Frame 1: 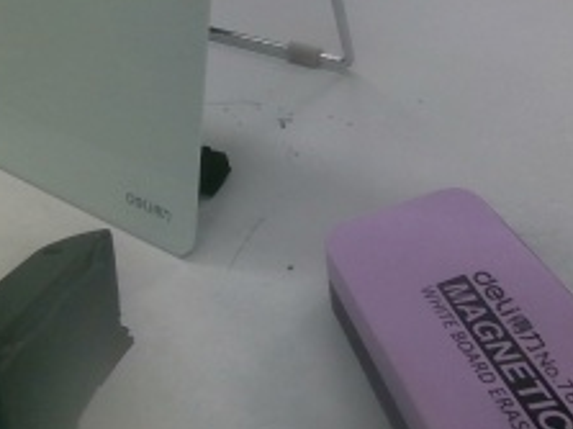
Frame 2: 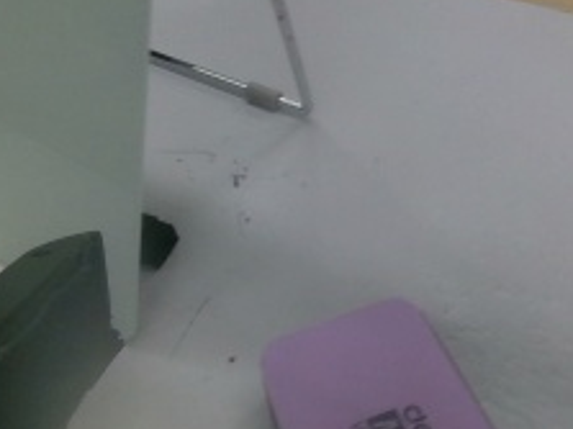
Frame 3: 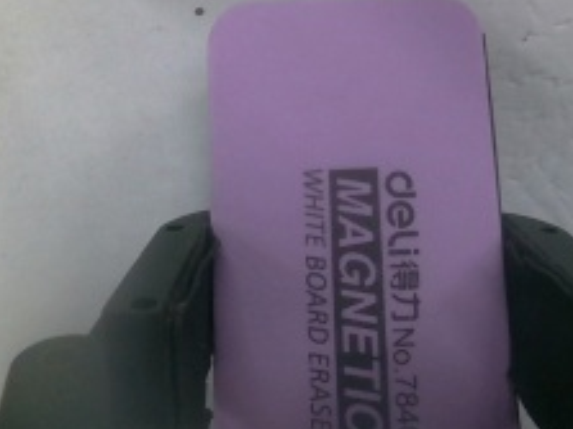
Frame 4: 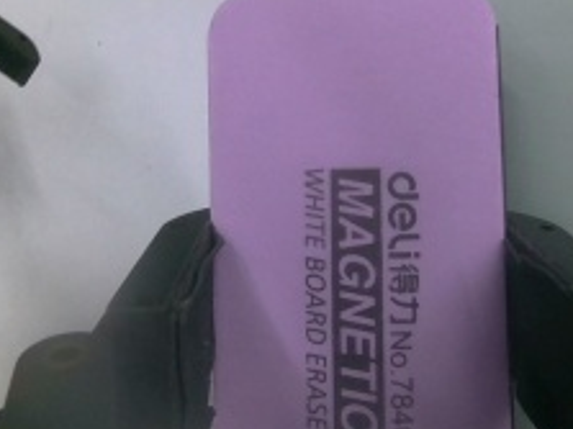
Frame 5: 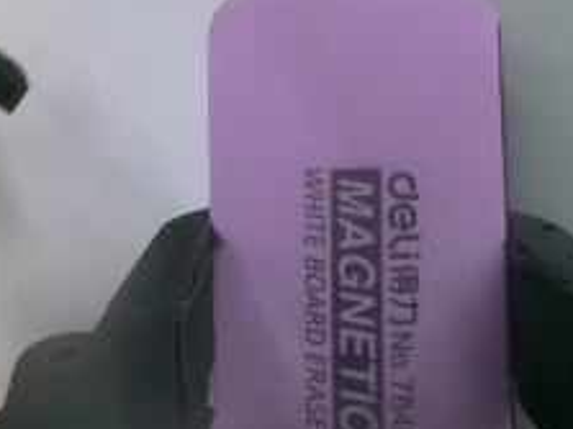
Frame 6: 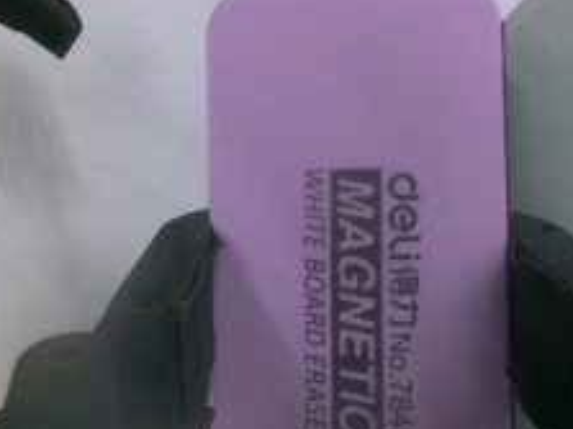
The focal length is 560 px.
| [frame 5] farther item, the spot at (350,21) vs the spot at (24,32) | the spot at (24,32) |
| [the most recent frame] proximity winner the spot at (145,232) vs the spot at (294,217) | the spot at (294,217) |
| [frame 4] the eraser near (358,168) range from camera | 0.08 m |
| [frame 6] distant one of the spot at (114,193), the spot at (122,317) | the spot at (114,193) |
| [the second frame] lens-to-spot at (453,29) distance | 0.33 m |
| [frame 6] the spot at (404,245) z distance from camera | 0.08 m |
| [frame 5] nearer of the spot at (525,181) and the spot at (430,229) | the spot at (430,229) |
